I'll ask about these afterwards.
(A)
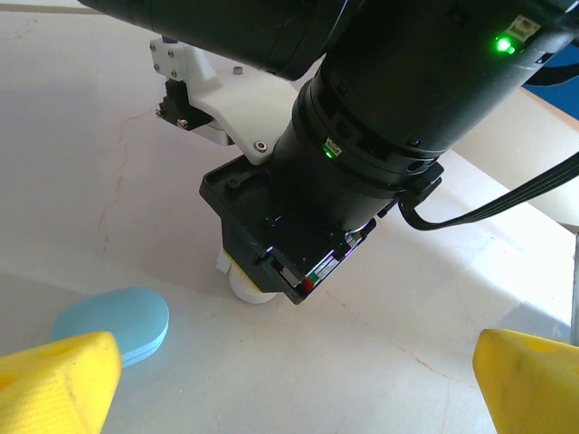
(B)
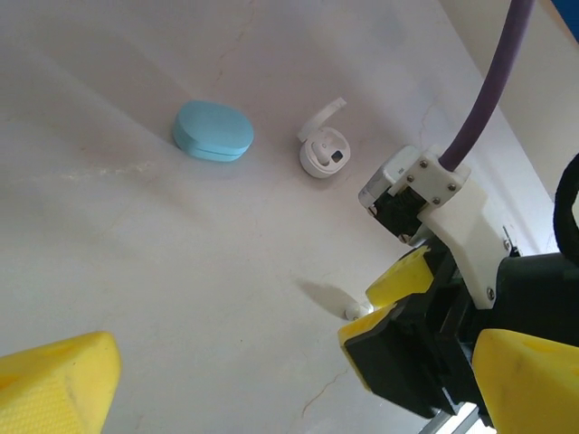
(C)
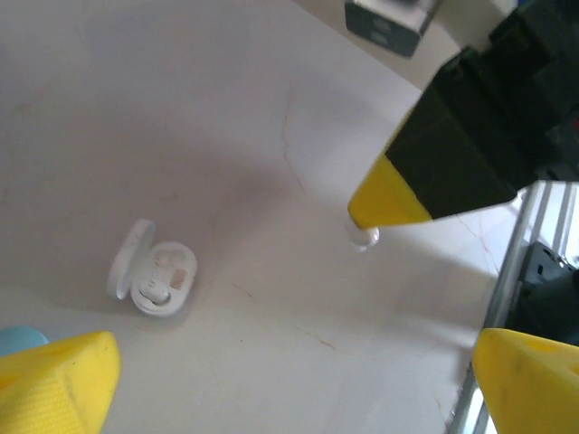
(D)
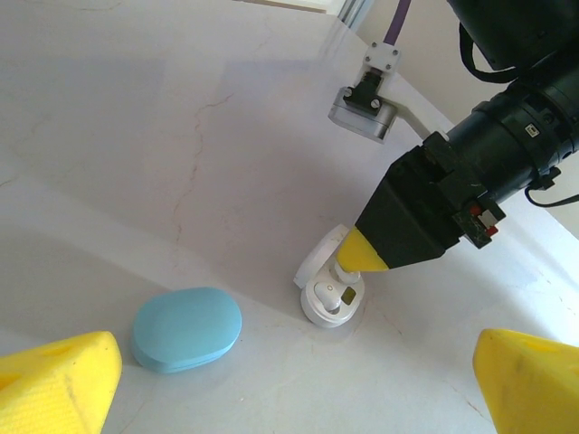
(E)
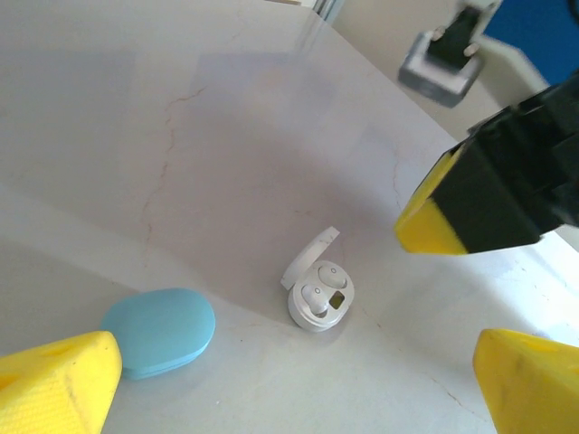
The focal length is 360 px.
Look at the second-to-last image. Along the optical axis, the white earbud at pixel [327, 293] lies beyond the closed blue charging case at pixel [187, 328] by 6.2cm.
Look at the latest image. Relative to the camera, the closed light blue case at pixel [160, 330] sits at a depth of 18.1cm.
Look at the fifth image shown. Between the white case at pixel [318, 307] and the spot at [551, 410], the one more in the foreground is the spot at [551, 410].
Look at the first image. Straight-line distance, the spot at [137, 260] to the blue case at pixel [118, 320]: 6.6cm.
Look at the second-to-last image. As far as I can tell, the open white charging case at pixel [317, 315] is 24.5cm from the camera.
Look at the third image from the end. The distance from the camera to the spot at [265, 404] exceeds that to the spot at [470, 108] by 11.3cm.
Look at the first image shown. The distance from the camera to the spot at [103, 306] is 19.6cm.
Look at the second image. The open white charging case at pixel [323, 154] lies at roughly 31.9cm from the camera.
